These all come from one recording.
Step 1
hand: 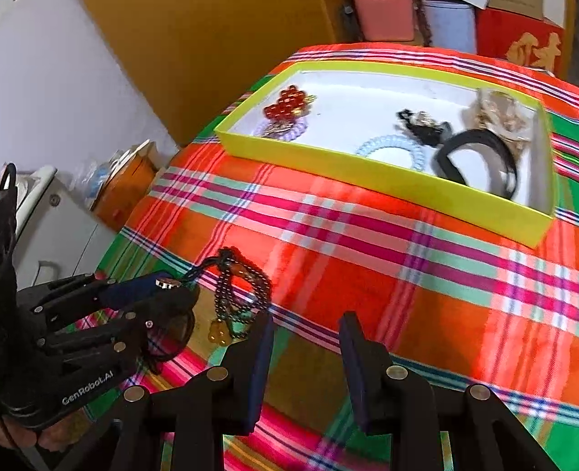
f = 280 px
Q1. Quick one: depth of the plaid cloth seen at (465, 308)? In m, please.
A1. 0.13

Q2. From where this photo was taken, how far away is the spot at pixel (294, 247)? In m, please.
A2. 0.18

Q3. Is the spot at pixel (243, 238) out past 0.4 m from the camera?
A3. No.

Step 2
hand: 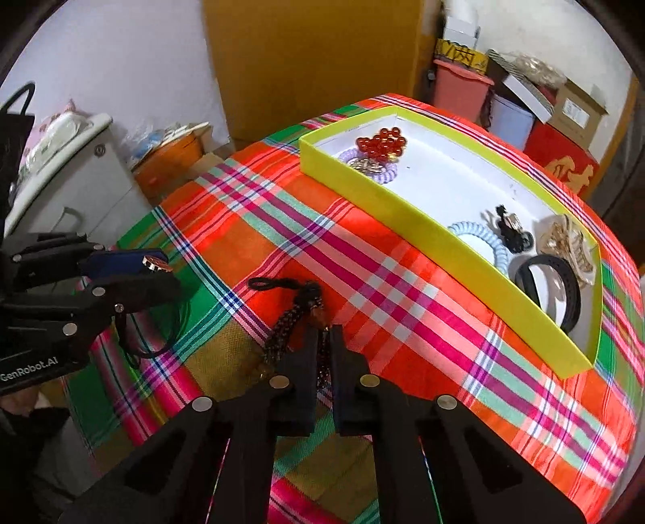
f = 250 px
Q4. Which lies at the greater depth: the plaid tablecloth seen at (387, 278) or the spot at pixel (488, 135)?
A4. spot at pixel (488, 135)

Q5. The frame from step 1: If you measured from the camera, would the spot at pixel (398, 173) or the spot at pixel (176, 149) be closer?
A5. spot at pixel (398, 173)

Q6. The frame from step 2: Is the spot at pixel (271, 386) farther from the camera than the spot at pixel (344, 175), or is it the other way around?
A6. spot at pixel (344, 175)

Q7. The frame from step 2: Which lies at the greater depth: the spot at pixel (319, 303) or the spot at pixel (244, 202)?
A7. spot at pixel (244, 202)

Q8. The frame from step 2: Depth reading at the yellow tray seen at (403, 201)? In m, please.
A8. 0.14

